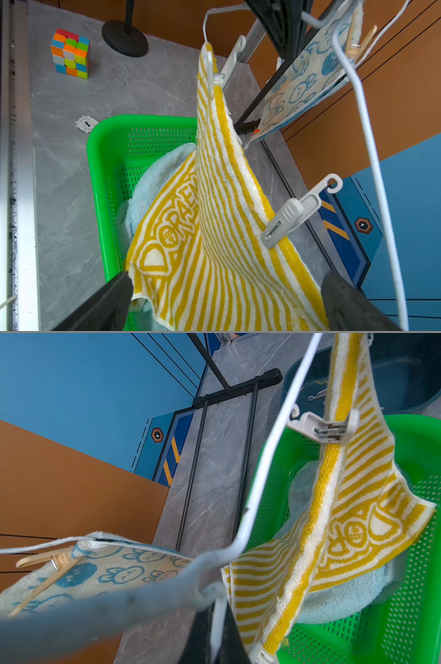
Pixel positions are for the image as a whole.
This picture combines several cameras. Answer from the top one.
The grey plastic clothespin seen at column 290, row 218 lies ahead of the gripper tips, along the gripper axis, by 6 centimetres.
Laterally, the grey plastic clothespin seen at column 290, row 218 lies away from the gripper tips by 5 centimetres right.
